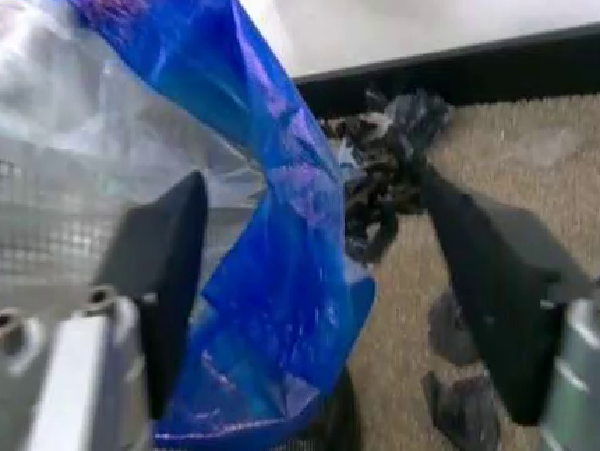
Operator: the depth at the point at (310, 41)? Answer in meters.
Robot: approximately 0.545 meters
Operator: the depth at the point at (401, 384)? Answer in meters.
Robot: approximately 0.332 meters
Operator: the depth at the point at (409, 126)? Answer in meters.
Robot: approximately 0.485 meters
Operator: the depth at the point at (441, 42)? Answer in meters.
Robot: approximately 0.469 meters
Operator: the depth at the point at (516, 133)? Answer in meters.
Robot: approximately 0.429 meters
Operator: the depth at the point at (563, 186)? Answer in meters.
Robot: approximately 0.368 meters
